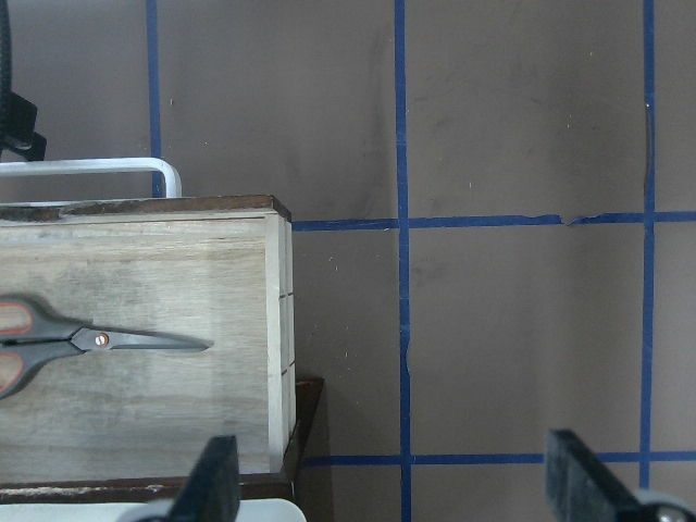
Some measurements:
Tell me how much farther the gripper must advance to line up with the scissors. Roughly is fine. Around 22 centimetres
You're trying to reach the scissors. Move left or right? Left
